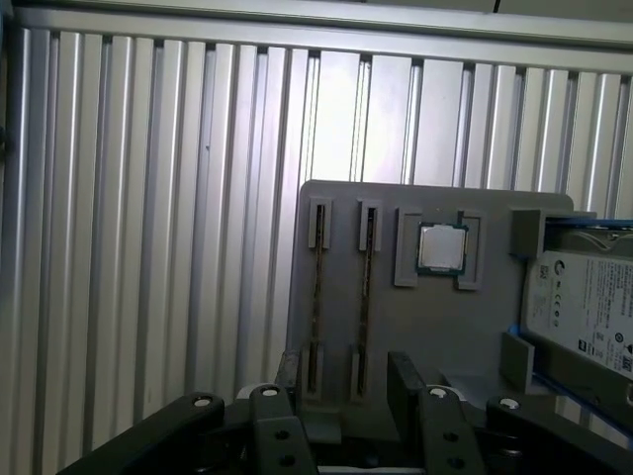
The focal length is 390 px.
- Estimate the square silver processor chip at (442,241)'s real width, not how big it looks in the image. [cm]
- 3.3 centimetres
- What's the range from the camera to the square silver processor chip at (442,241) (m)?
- 0.280 metres
